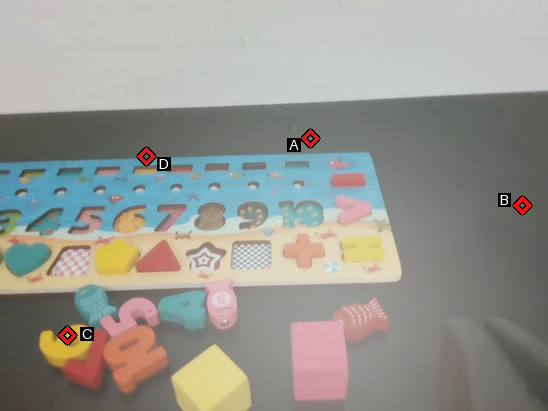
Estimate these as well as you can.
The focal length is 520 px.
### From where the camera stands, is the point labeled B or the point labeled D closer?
point labeled B

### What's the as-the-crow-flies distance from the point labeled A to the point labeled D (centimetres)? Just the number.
18.5

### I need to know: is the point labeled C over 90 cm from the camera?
No.

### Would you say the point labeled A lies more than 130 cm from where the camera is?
No.

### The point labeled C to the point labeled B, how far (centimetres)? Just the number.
41.5

